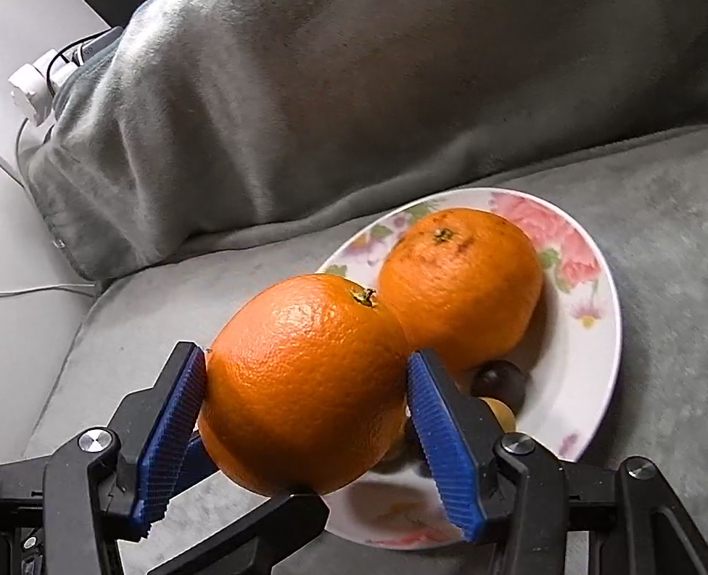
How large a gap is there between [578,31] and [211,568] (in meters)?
0.265

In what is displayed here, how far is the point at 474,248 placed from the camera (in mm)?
171

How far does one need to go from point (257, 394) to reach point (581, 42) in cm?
22.0

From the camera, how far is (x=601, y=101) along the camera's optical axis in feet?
0.678

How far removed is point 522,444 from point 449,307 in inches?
3.52

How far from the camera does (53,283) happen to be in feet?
1.677

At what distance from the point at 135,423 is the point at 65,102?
36.6cm

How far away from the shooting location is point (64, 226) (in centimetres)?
46.2

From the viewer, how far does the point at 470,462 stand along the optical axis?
78mm

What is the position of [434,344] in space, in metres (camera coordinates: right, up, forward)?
(0.032, -0.023, 0.174)

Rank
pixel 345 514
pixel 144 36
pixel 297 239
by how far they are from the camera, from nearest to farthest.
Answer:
pixel 345 514 → pixel 144 36 → pixel 297 239

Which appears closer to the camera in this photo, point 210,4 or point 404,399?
point 404,399

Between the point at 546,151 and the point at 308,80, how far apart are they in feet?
0.494

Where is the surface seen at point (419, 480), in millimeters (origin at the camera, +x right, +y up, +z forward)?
(30, -84, 180)

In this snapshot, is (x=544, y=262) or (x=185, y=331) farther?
(x=185, y=331)

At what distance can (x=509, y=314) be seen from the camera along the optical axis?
16.9 centimetres

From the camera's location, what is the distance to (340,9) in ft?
0.657

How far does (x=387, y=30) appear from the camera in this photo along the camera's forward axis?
0.206 metres

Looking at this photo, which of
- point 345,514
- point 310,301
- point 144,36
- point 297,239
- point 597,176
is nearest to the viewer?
point 310,301

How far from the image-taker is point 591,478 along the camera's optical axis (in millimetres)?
77

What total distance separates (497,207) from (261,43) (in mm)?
157

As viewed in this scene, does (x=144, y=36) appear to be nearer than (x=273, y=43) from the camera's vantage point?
No

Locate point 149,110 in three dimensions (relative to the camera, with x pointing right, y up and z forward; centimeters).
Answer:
(-15.1, 13.1, 28.9)
